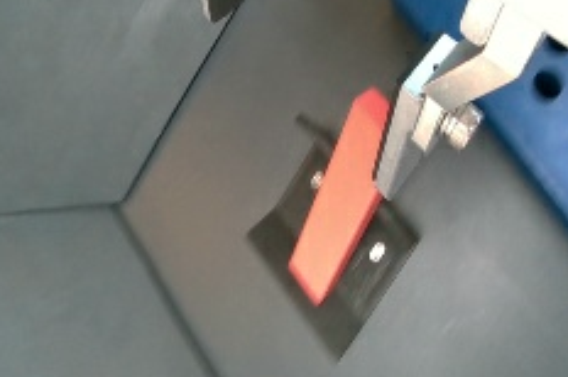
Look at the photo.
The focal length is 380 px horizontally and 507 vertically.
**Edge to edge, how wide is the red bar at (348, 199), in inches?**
1.7 inches

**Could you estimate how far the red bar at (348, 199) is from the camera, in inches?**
11.2 inches

